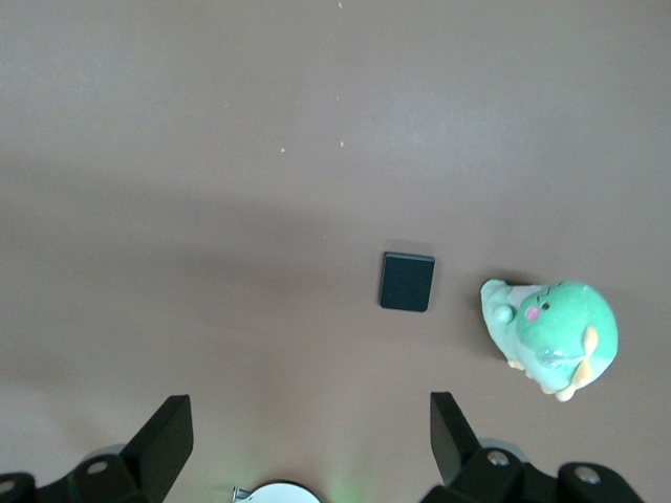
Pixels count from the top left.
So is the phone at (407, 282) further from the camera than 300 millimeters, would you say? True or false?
true

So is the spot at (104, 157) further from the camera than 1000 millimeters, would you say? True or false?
false

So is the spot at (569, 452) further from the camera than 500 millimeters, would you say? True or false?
true

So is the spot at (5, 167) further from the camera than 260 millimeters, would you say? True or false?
true

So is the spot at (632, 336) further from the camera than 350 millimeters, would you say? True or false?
true

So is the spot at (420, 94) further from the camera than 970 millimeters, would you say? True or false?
false

